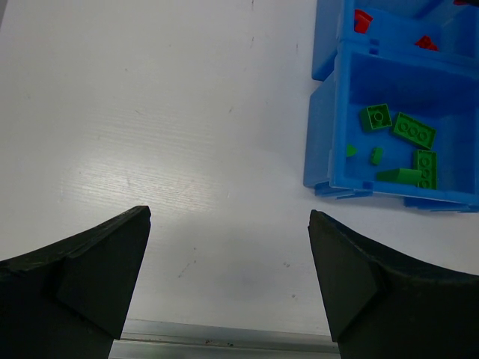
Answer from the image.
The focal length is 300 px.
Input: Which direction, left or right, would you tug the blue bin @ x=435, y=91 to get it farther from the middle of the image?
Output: right
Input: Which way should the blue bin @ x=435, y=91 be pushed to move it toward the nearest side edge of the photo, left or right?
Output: right
